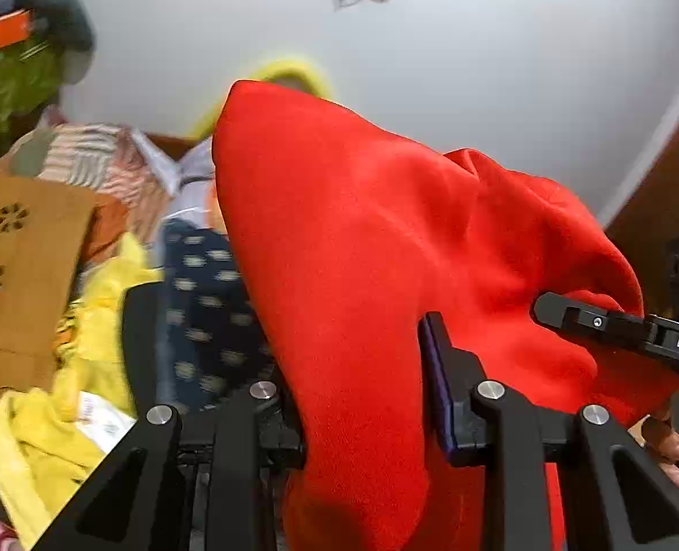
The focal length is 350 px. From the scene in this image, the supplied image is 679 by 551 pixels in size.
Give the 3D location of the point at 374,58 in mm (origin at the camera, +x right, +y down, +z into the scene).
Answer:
(115, -823, 1142)

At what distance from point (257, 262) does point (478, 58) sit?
4.858 feet

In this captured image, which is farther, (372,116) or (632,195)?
(632,195)

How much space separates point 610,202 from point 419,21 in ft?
6.029

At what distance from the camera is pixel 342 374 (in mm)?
92

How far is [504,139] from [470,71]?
415 mm

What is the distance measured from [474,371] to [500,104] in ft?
5.271

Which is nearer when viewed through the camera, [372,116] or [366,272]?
[366,272]

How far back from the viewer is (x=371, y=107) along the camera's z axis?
4.287ft

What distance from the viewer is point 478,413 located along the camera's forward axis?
7.4cm

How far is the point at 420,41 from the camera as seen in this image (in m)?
1.093

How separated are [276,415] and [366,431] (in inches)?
0.94

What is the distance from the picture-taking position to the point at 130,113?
1.173 meters

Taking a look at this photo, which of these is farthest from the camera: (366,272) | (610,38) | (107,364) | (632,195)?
(632,195)

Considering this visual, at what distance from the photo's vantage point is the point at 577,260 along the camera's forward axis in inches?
6.39

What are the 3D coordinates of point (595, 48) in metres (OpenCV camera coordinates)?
(1.195, -1.054, 1.060)

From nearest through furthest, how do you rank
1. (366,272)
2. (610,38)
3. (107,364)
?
(366,272), (107,364), (610,38)

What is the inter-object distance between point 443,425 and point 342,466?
0.092ft

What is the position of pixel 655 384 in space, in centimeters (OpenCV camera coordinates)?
(16.2, 6.5, 12.2)

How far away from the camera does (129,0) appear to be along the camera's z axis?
81.4 cm

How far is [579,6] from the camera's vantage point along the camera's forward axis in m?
0.906

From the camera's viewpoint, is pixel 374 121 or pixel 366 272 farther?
pixel 374 121

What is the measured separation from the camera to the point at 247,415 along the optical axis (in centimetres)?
8.0
